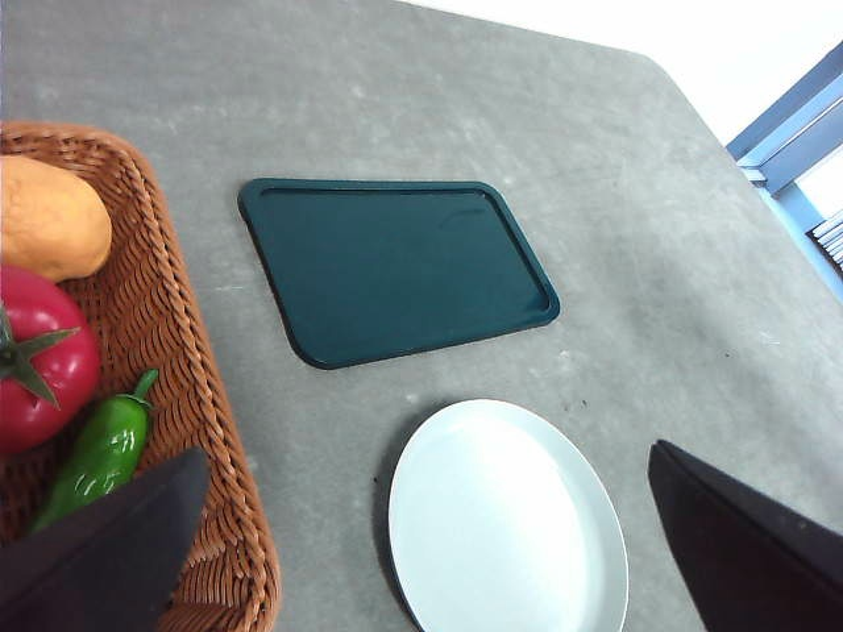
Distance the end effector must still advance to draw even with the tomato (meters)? 0.137 m
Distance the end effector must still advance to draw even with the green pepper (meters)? 0.131 m
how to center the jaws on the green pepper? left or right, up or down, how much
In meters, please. Left 0.153 m; down 0.090 m
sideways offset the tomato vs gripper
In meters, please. Left 0.163 m
